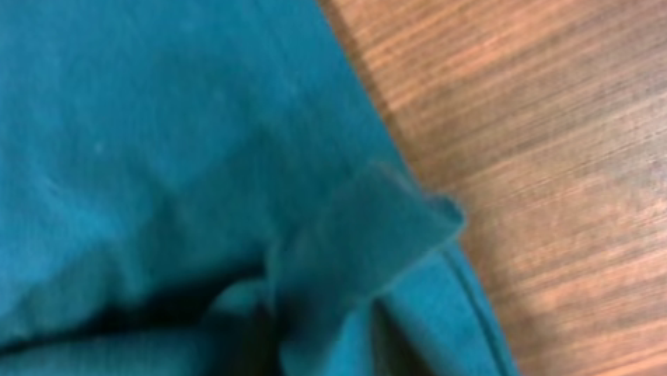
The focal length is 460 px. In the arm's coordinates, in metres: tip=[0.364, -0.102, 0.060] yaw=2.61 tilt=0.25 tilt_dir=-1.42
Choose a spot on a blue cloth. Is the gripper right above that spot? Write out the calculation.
Blue cloth: pixel (168, 235)
Going straight down, the gripper lands at: (358, 198)
Offset right in the picture: about -0.075 m
Offset up in the picture: about -0.022 m
Picture right, in the arm's axes = (cos(yaw), sin(yaw)) = (cos(2.61), sin(2.61)) = (-0.862, 0.507)
Picture up, in the arm's axes = (-sin(yaw), cos(yaw)) = (-0.507, -0.862)
Move = offset right * picture right + offset up * picture up = -0.075 * (-0.862, 0.507) + (-0.022) * (-0.507, -0.862) = (0.076, -0.019) m
Target = tip + move = (0.364, -0.102) + (0.076, -0.019) = (0.440, -0.121) m
Length of the move = sqrt(0.076^2 + (-0.019)^2) = 0.078 m
Lined up (within 0.02 m)? 0.078 >= 0.02, so no
